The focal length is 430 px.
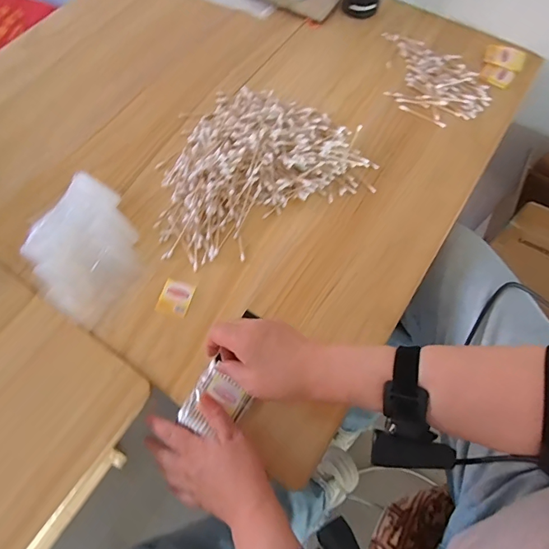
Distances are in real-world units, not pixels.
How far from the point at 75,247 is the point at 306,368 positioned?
32.4 cm

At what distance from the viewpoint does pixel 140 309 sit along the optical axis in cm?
52.8

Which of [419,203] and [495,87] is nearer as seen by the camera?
[419,203]

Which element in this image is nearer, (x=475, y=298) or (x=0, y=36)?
(x=475, y=298)

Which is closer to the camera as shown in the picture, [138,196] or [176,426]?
[176,426]

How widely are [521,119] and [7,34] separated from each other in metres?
1.40

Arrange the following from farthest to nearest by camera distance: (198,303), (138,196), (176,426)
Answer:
(138,196) → (198,303) → (176,426)

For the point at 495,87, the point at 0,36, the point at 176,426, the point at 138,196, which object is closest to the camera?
the point at 176,426

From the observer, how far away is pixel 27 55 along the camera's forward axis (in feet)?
2.29

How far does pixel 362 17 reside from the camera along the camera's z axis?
28.47 inches

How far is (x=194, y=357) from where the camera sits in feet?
1.68

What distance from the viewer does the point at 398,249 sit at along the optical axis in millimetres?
600

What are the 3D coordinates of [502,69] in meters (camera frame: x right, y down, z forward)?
(0.358, -0.324, 0.674)

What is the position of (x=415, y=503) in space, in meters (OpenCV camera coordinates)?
(0.161, 0.261, 0.523)

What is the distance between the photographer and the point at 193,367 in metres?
0.51

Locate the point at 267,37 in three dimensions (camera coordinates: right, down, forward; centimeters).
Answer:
(-1.2, -41.7, 73.5)

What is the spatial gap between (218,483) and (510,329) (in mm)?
379

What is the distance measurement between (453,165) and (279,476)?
475 mm

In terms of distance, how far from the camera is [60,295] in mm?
511

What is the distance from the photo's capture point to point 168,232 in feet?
1.85

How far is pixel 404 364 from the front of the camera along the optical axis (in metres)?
0.40

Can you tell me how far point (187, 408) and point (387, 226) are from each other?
349 millimetres

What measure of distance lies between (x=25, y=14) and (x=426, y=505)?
1587 mm
